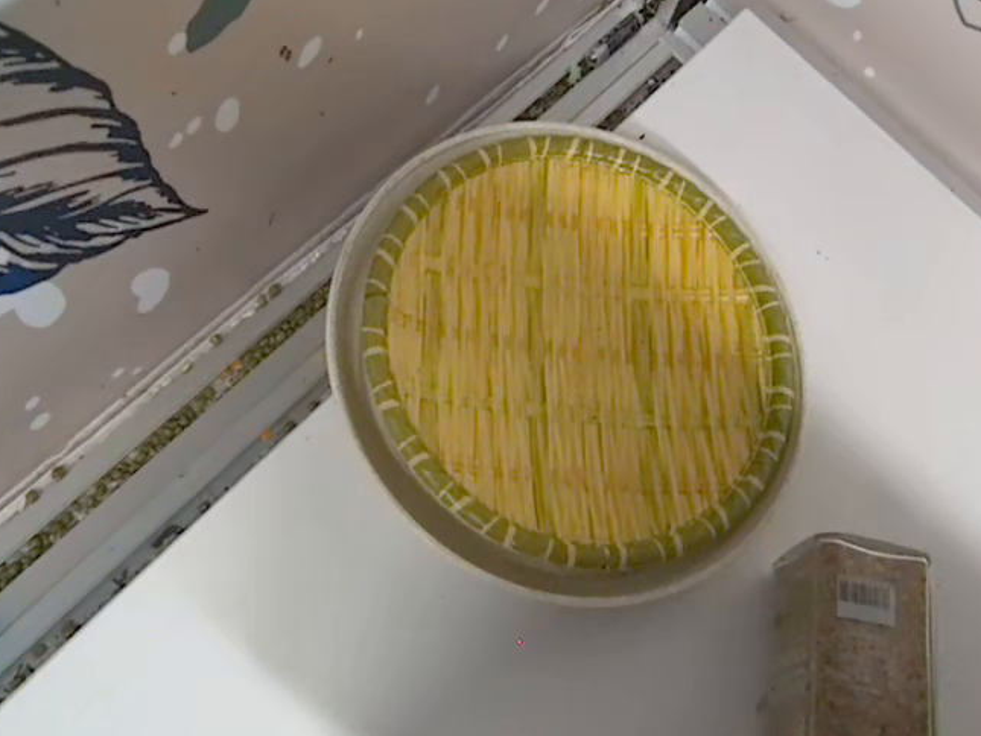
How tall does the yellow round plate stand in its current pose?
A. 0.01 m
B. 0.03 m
B
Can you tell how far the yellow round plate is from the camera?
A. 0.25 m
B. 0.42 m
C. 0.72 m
B
